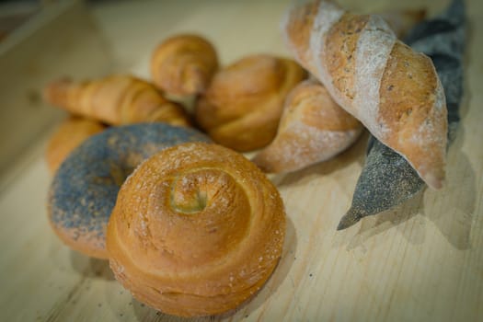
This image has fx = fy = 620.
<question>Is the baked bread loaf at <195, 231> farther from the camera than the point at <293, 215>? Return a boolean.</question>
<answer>false</answer>
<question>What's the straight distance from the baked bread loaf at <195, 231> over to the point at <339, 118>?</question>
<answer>138 mm</answer>
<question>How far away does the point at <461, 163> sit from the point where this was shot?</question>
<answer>410 mm</answer>
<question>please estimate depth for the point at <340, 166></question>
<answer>439 mm</answer>
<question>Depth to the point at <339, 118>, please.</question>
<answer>421 mm</answer>
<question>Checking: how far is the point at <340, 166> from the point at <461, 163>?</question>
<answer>81 mm</answer>
